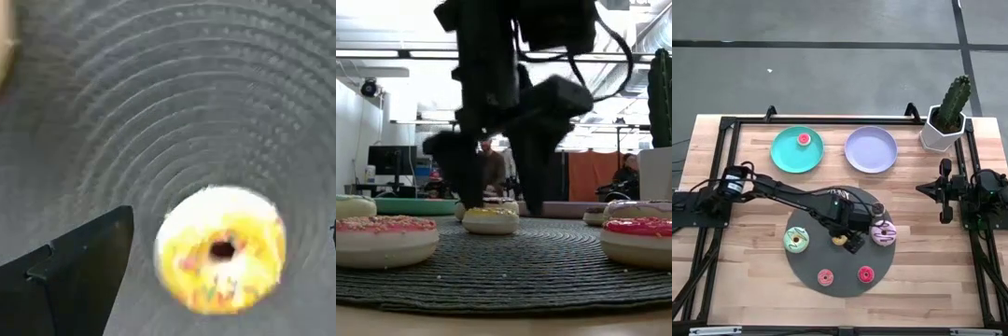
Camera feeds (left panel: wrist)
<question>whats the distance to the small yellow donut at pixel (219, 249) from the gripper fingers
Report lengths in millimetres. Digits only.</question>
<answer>15</answer>
